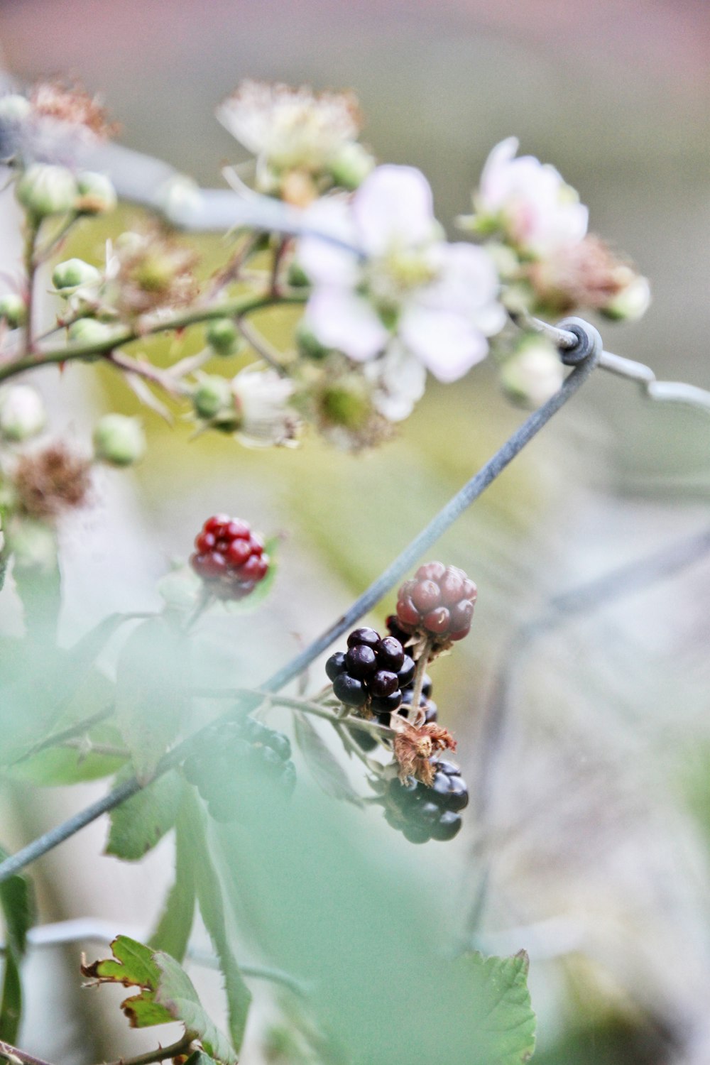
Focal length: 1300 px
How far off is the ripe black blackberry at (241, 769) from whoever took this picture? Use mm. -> 214
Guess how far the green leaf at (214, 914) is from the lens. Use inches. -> 9.9
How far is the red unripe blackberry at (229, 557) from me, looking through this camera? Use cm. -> 24.2
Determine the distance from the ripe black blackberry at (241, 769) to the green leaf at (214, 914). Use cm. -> 5.2
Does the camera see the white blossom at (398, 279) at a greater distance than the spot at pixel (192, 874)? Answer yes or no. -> no
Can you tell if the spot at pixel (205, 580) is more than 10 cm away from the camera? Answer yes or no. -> yes
